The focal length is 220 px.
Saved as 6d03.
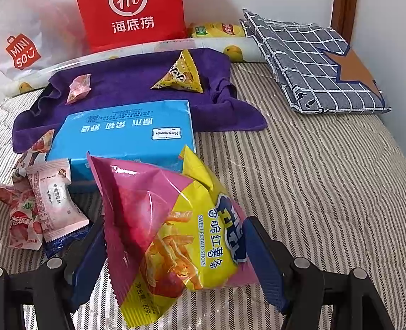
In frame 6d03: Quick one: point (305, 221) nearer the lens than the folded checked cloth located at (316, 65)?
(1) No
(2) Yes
2
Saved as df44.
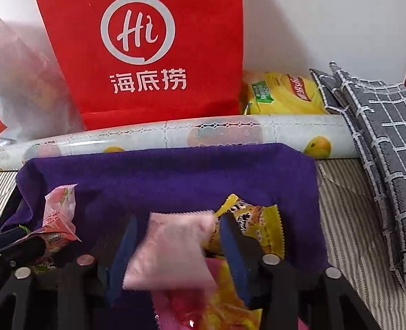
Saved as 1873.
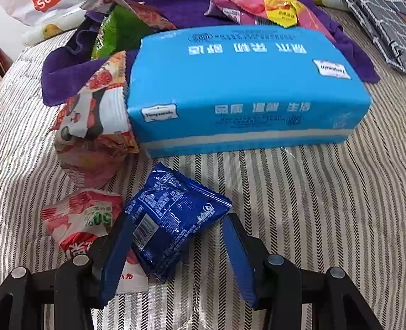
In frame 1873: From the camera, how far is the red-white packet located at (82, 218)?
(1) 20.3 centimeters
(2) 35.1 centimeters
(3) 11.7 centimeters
3
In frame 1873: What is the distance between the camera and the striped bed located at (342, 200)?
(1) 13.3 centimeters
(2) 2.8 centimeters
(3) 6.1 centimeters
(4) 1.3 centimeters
1
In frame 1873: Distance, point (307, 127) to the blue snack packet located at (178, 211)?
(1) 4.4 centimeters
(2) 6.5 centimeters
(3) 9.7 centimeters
3
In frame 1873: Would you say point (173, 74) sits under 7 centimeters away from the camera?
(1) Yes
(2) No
2
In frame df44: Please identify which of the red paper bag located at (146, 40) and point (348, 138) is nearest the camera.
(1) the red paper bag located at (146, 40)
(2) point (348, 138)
1
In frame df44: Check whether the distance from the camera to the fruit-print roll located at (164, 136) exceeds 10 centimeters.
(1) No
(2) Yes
2
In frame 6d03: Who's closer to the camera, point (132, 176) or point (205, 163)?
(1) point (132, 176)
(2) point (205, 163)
1
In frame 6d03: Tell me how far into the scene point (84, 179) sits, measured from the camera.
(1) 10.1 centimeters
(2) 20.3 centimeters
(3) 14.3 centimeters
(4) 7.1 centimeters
2
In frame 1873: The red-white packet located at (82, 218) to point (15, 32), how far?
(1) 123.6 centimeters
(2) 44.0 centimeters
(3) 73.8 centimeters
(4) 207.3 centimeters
3
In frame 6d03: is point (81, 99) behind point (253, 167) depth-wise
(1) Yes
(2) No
1
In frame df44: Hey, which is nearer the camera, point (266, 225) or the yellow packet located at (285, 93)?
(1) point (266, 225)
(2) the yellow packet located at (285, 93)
1
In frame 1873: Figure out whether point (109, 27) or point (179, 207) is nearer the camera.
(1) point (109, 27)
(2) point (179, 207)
2
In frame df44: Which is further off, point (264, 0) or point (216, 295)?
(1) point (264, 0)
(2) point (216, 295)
1
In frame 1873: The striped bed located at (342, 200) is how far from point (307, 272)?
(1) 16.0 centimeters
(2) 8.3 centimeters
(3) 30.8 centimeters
2
